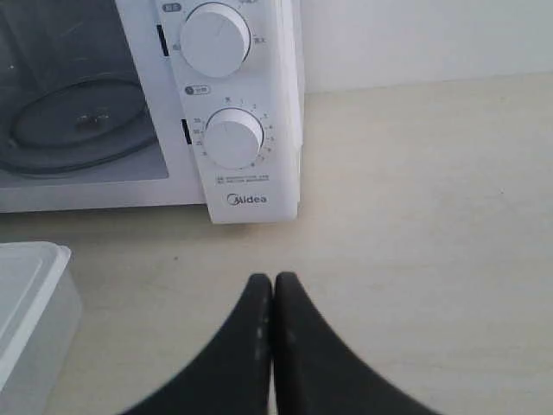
vertical error from the gripper's centerline to the white plastic container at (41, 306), wrist view	4 inches down.
left/right shift for the white plastic container	6 inches left.
